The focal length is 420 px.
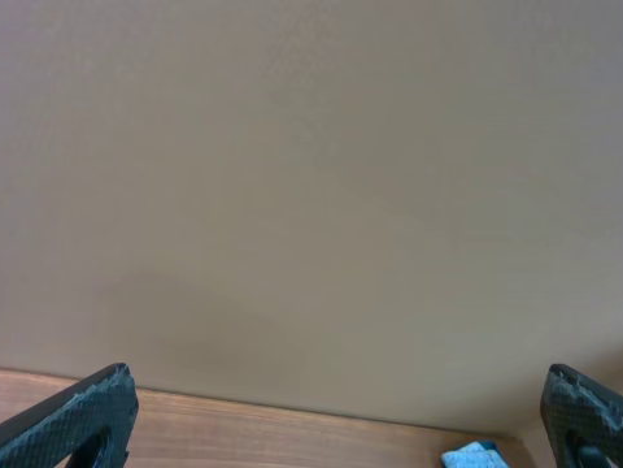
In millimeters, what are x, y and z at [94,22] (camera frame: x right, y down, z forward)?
(-154, -150, 308)

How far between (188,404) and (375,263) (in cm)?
37.1

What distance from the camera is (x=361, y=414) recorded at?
2.634 ft

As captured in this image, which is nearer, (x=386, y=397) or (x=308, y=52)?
(x=308, y=52)

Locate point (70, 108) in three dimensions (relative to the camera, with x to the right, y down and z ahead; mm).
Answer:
(-190, -99, 346)

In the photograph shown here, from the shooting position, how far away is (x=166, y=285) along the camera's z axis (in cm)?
49.4

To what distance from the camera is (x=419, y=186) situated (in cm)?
44.4

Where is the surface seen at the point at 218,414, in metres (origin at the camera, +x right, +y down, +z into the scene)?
(-0.144, 0.280, 0.665)

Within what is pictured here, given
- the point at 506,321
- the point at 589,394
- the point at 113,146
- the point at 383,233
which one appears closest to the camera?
the point at 589,394

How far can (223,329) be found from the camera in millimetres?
564

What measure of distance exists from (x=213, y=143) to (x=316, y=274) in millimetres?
209

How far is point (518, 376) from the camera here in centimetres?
80.4

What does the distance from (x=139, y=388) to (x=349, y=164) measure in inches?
18.28

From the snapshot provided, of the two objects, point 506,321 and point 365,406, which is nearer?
point 506,321

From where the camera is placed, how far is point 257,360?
0.626 meters

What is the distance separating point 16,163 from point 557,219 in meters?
0.579

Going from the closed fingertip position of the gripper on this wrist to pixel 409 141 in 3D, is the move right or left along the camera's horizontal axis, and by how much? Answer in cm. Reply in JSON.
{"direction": "right", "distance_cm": 9.0}

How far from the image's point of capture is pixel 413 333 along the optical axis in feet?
2.096

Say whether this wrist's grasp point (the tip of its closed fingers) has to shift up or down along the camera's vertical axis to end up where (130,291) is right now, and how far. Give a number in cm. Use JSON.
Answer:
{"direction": "down", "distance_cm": 3.2}

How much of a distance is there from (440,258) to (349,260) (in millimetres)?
120

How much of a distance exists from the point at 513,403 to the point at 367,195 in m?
0.723

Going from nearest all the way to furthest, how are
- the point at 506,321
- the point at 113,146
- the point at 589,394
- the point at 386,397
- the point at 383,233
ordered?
the point at 589,394
the point at 113,146
the point at 383,233
the point at 506,321
the point at 386,397

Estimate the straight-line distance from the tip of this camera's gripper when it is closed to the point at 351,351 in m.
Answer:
0.575

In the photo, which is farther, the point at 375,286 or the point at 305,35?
the point at 375,286

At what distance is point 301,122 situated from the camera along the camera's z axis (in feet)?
1.242

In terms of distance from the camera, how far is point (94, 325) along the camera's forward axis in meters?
0.524

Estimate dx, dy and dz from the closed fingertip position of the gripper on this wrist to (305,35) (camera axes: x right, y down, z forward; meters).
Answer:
(-0.010, -0.189, 0.235)
